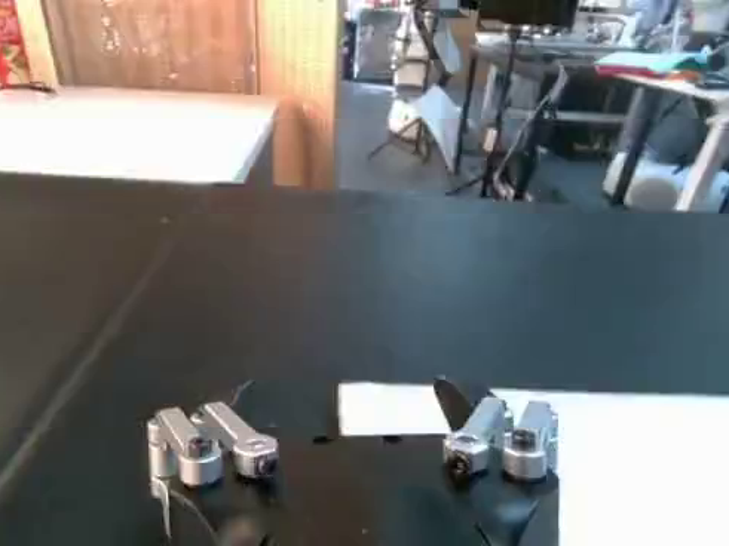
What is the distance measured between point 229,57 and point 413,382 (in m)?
1.26

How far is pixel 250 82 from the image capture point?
4.459 feet

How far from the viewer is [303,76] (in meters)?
1.08

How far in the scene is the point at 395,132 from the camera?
12.174 feet

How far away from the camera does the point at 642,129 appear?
2.33 meters

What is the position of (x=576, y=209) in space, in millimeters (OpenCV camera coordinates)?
(259, -77, 621)

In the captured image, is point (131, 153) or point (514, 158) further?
point (514, 158)

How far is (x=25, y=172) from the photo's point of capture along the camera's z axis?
1.976 feet

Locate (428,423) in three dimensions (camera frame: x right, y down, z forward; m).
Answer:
(0.037, 0.089, 0.293)

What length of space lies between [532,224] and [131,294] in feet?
1.40

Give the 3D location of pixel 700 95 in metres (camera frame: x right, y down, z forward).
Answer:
(1.009, -0.535, 1.557)

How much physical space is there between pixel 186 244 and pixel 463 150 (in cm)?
334.1

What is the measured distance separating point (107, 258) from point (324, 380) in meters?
0.25

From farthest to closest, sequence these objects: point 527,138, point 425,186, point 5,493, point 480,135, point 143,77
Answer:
point 480,135 → point 425,186 → point 527,138 → point 143,77 → point 5,493

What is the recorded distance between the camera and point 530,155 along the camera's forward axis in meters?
2.34

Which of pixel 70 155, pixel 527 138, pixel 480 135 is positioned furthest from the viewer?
pixel 480 135

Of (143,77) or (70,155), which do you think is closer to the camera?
(70,155)

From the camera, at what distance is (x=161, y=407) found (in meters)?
0.28

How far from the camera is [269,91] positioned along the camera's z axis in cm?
130.4

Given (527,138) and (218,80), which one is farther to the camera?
(527,138)

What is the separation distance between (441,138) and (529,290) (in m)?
2.99

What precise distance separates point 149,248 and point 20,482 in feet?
0.85

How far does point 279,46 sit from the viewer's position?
117.6cm
